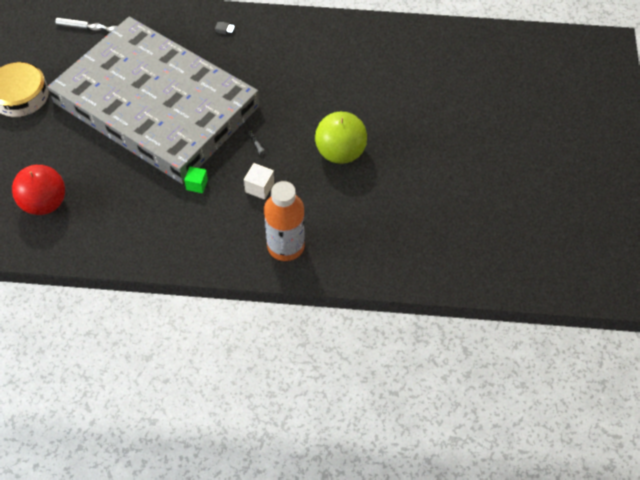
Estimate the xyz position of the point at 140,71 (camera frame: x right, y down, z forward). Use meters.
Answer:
(-0.272, -0.255, 1.330)

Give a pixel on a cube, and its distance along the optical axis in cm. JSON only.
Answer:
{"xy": [196, 179], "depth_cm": 124.3}

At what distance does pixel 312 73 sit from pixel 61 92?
1.255 ft

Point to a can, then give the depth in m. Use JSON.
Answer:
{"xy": [21, 89], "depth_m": 1.313}

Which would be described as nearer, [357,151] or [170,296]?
[357,151]

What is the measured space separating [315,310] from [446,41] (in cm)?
83.1

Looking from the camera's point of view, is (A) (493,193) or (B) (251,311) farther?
(B) (251,311)

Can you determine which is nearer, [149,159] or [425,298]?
[425,298]

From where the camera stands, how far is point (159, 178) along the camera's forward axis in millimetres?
1273

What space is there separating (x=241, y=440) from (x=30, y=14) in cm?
97.0

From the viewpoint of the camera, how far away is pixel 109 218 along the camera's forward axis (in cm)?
123.7

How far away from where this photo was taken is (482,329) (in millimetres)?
2035

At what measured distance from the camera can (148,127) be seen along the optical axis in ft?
4.18

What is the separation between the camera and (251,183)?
4.054ft

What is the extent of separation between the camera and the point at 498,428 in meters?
1.91

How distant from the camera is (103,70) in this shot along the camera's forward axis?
1.33 m

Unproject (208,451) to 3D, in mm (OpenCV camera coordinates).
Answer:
(-239, 453, 1879)

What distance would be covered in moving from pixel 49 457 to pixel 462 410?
0.90m

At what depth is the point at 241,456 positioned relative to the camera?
1.87 metres
